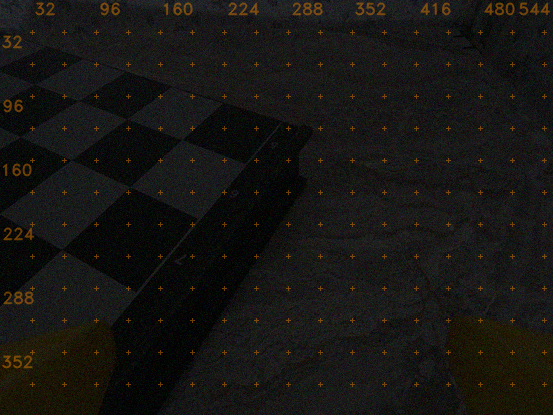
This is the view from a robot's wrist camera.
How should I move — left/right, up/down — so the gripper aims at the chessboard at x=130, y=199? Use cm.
6.9 to the left; 0.9 up

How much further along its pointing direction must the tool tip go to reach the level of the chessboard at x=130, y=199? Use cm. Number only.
7.3

